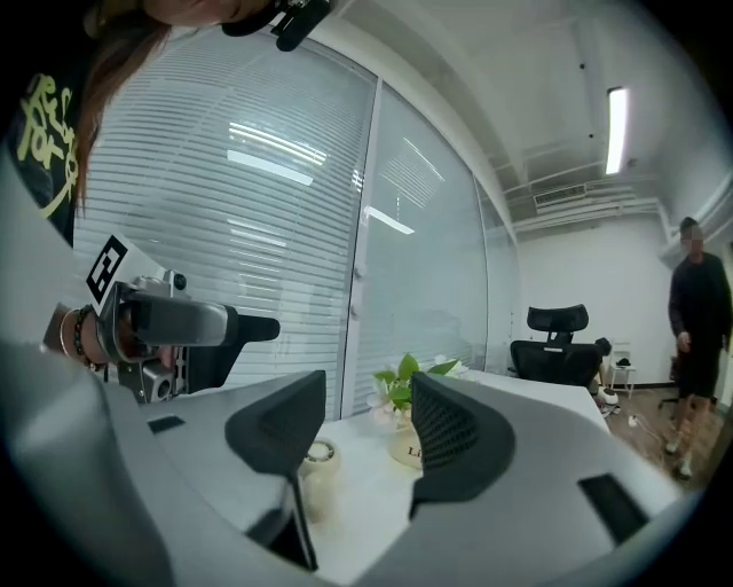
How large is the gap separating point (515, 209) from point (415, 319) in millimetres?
3471

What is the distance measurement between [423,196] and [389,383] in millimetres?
724

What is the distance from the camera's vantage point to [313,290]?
15.61 inches

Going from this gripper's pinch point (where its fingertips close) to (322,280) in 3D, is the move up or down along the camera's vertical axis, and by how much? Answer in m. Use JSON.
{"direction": "up", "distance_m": 0.078}

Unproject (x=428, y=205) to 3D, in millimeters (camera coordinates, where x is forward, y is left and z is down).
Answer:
(698, -271, -375)

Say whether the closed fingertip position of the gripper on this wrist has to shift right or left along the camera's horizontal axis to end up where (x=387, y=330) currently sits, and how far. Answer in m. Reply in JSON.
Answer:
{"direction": "right", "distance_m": 0.065}

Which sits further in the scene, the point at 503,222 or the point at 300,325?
the point at 503,222

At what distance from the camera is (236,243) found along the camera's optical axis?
298 mm

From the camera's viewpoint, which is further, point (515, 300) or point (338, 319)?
point (515, 300)

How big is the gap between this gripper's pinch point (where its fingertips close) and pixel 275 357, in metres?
0.309

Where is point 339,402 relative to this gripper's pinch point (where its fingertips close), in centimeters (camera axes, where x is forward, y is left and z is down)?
(27.7, 6.3, 22.8)

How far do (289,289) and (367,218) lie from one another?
28.3 cm

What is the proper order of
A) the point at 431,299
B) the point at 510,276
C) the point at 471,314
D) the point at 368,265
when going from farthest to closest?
the point at 510,276, the point at 471,314, the point at 431,299, the point at 368,265

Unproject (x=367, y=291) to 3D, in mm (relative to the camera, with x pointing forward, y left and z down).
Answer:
(458, 2, 4)

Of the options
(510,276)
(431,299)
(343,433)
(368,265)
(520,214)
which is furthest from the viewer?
(520,214)

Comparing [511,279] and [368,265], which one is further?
[511,279]

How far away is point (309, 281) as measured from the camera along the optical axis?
0.393m

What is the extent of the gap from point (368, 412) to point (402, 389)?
230mm

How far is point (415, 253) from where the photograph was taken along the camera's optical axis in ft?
1.972

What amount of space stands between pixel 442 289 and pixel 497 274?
1009mm

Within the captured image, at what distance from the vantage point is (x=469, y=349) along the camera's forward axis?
0.840 meters

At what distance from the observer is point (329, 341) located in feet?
1.344

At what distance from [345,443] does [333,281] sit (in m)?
0.365

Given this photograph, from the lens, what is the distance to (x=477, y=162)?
135.9 centimetres

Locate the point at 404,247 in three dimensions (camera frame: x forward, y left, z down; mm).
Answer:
(568, -126, -147)

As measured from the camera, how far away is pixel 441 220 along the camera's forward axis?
2.462ft

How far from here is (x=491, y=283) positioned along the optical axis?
114.2 centimetres
